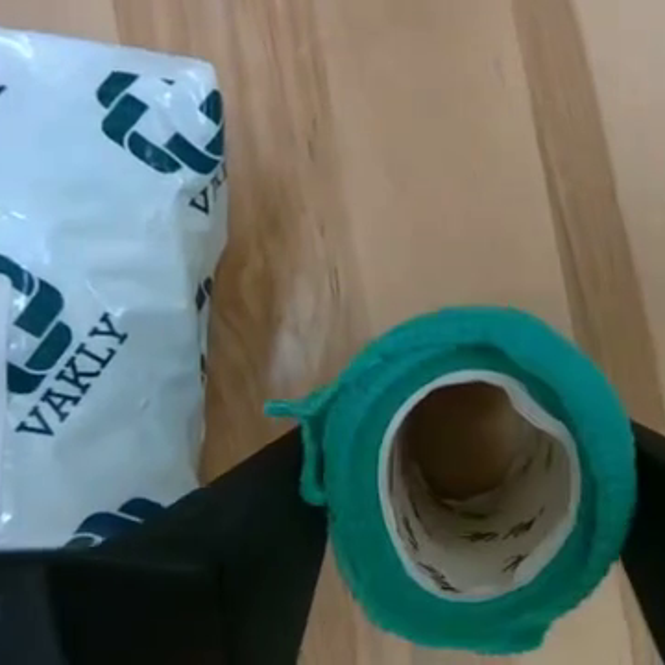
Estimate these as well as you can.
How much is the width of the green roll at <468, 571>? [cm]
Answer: 4.4 centimetres.
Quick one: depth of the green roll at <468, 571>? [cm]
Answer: 8.9 centimetres.
